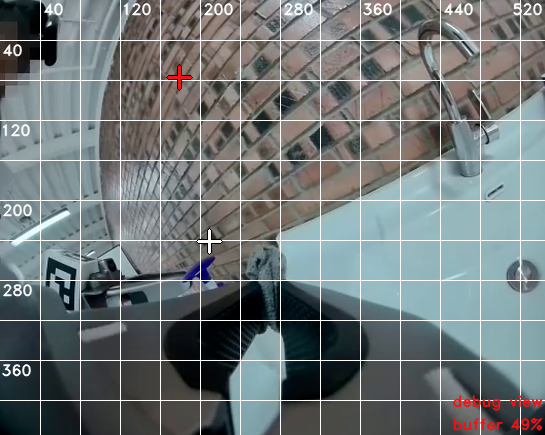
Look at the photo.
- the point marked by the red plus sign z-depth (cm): 37.9
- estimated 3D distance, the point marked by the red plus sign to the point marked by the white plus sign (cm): 68.7
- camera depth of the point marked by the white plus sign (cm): 70.0
